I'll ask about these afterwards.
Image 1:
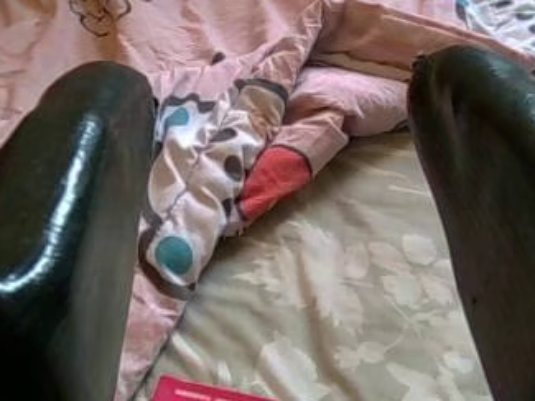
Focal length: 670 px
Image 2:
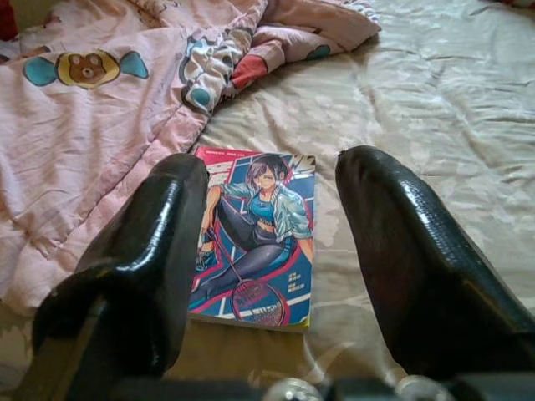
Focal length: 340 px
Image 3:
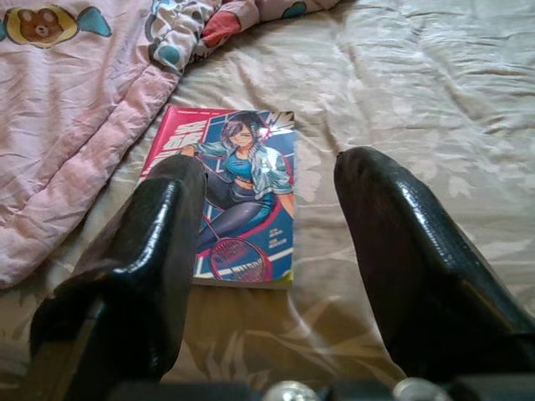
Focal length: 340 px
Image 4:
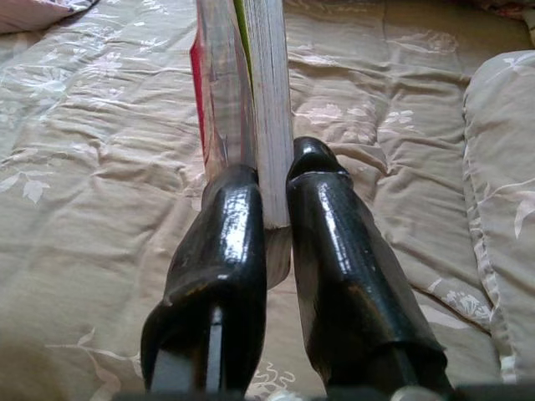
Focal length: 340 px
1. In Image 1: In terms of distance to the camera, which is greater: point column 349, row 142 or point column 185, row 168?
Point column 349, row 142.
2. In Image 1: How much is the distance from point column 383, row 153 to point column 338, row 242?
4.5 inches.
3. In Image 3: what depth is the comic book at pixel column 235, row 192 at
12.4 inches.
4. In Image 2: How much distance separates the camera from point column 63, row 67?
17.8 inches.
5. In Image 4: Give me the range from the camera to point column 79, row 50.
27.3 inches.
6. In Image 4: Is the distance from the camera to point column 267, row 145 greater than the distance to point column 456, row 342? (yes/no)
No.
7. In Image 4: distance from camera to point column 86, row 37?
28.7 inches.
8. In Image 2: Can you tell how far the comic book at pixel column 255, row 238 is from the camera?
13.1 inches.
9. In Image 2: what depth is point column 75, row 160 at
14.5 inches.
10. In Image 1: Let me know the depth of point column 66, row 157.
2.6 inches.
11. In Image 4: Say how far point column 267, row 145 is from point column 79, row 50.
30.8 inches.
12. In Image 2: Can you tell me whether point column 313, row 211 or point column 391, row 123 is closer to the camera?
Point column 313, row 211.
